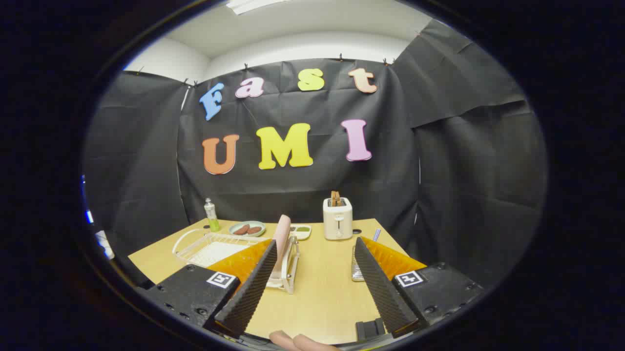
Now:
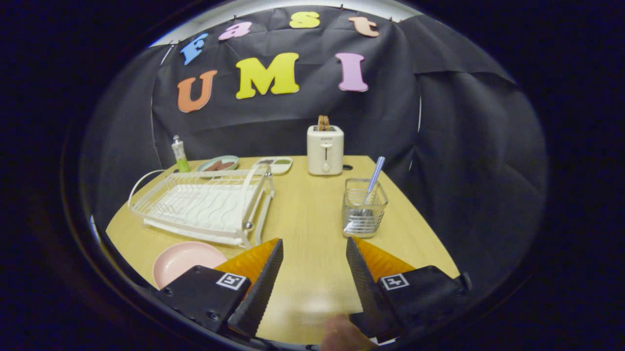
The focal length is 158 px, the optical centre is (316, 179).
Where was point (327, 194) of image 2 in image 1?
[341, 254]
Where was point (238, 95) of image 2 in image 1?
[261, 166]
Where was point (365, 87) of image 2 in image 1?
[369, 155]
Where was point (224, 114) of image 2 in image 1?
[249, 182]
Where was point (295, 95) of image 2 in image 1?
[310, 168]
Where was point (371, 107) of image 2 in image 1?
[375, 170]
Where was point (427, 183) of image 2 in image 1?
[430, 232]
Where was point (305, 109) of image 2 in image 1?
[320, 181]
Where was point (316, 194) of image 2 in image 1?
[332, 255]
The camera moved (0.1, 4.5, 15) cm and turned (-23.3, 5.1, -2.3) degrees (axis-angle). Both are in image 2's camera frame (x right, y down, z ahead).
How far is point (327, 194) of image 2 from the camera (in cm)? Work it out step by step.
Same point in image 1: (341, 254)
Lens distortion: too large to triangulate
Depth by eye ≈ 45.4 cm
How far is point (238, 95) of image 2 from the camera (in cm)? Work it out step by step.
Same point in image 1: (261, 166)
Lens distortion: too large to triangulate
Depth by eye ≈ 65.8 cm
